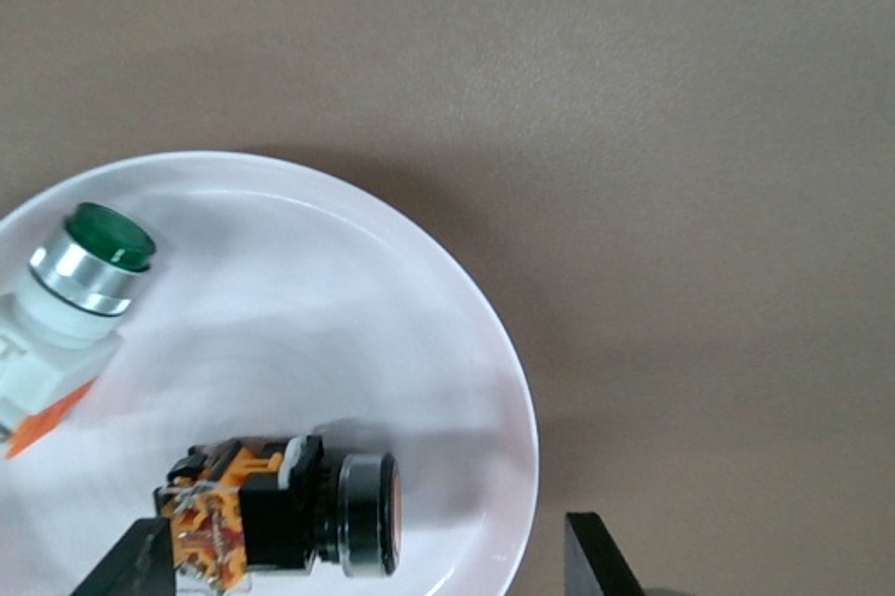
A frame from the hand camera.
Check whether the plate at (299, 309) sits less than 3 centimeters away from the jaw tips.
No.
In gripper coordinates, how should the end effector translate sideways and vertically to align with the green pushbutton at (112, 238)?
Left 6.8 centimeters and up 7.0 centimeters.
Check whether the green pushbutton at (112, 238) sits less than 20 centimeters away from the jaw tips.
Yes.
